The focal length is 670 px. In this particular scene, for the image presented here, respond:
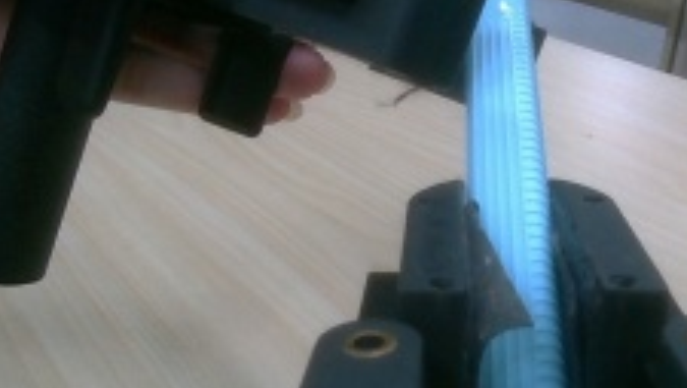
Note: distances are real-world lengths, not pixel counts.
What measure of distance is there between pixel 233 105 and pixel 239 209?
0.576 feet

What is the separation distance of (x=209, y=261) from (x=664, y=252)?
0.226 meters

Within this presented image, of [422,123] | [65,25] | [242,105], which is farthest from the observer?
[422,123]

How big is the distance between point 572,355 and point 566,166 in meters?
0.341

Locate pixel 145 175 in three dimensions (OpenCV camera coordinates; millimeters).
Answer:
(-114, -11, 410)

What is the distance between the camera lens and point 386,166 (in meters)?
0.404

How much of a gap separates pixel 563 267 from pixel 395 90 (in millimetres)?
437

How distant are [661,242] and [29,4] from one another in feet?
0.954

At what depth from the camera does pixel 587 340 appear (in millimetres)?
68

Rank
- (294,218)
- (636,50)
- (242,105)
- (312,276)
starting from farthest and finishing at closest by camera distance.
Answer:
(636,50) > (294,218) > (312,276) > (242,105)

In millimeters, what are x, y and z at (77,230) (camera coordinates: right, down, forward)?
(-133, 19, 362)

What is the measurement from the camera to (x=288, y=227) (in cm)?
35.3

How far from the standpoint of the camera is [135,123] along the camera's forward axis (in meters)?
0.471

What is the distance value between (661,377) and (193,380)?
0.749 feet

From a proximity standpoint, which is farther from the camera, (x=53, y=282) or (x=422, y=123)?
(x=422, y=123)

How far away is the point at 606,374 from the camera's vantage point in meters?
0.068

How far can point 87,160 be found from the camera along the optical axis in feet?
1.404

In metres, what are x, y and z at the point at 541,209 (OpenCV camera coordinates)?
(0.025, 0.002, 0.081)

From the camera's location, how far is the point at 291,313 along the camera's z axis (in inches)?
11.64

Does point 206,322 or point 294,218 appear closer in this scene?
point 206,322

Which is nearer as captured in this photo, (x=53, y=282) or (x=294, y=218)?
(x=53, y=282)

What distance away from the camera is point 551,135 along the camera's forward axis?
0.433 metres

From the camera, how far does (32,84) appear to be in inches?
6.93
